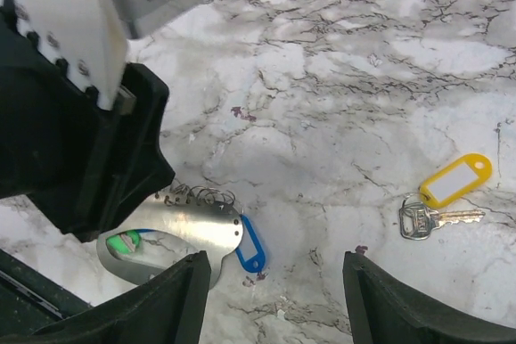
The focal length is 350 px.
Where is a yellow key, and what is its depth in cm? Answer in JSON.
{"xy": [470, 171], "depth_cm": 22.8}
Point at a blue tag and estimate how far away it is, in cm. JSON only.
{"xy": [250, 253], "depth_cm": 27.3}
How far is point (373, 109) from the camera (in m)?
0.255
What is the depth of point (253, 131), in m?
0.283
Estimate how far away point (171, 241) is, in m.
0.297
